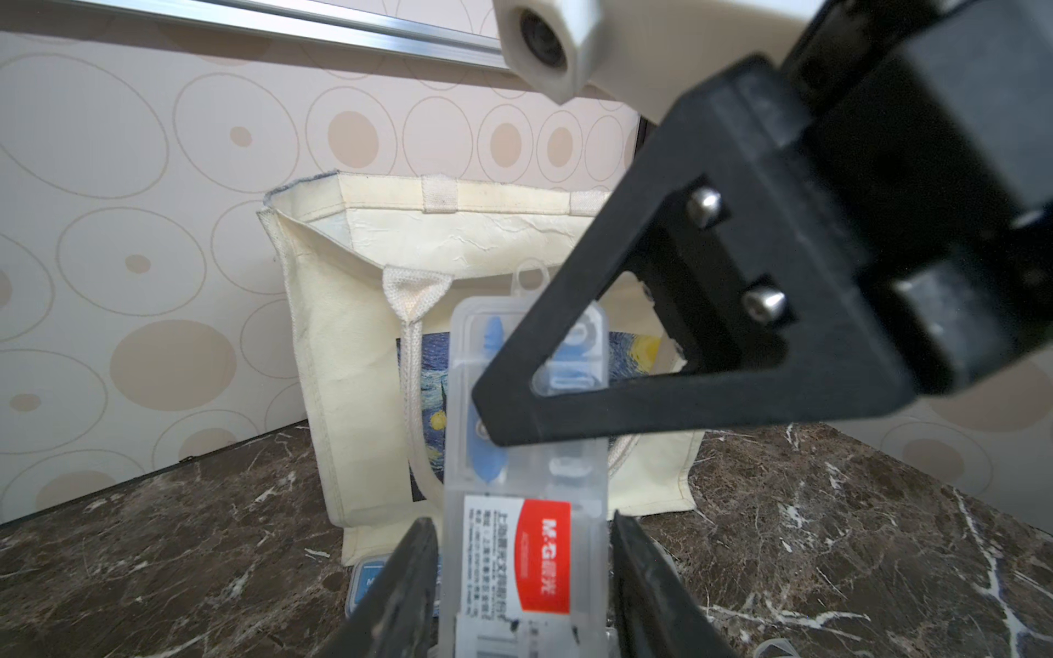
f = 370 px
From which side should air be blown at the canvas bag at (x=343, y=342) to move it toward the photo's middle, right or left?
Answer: Left
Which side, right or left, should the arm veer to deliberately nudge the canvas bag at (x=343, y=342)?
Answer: Left
